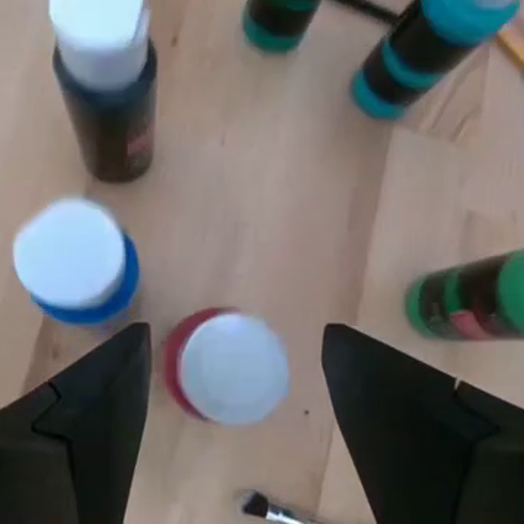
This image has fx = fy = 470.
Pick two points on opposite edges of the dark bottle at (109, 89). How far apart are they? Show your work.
Real span ≈ 2.9 cm
Edge pixels: (63, 92), (154, 87)
Apparent span = sqrt((154 - 63)^2 + (92 - 87)^2) = 91 px
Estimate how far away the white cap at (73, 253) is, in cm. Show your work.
Real span ≈ 2.5 cm
Edge pixels: (13, 253), (125, 253)
Apparent span = 125 - 13 = 112 px
Depth = focal length * real span / apparent span = 470 * 2.5 / 112 = 10.5 cm
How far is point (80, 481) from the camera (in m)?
0.06
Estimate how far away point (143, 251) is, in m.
0.21
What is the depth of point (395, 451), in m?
0.08
